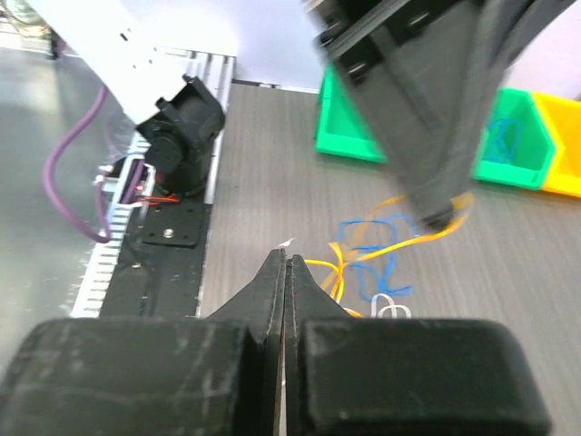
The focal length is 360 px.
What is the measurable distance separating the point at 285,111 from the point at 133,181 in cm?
27.4

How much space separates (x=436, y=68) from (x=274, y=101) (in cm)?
50.7

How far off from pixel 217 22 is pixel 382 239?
470 millimetres

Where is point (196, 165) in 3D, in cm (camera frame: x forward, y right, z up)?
(42.6, -11.4, 6.2)

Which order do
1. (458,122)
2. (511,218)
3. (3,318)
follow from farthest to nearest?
(511,218) → (3,318) → (458,122)

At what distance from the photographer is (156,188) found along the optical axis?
0.467 m

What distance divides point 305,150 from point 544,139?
0.373 m

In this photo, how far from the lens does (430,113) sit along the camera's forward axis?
0.136m

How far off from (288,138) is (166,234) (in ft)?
0.818

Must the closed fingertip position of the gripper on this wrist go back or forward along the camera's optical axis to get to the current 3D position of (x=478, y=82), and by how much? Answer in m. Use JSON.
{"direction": "back", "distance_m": 0.022}

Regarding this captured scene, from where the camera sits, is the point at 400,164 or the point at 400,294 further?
the point at 400,294

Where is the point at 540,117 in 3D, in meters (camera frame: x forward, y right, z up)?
(0.570, 0.403, 0.162)

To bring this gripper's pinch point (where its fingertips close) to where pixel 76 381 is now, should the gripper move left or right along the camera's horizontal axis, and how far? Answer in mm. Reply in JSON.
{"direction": "left", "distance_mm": 16}

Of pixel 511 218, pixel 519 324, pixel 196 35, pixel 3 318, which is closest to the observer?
pixel 3 318

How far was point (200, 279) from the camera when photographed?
16.44 inches

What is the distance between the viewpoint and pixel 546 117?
57.2 centimetres

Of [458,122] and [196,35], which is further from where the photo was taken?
[196,35]

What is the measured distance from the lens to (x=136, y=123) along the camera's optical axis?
1.216 ft

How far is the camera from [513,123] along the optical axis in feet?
2.040

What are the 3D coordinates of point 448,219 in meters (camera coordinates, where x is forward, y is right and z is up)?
(0.129, 0.057, -0.001)

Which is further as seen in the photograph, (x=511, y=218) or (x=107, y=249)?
(x=511, y=218)

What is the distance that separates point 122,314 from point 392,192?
1.306ft

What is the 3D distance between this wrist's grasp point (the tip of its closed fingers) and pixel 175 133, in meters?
0.269

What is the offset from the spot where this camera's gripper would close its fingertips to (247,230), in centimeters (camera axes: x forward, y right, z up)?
(31.6, -5.5, 0.1)

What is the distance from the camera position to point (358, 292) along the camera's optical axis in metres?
0.438

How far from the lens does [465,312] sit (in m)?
0.445

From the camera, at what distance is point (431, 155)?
0.131m
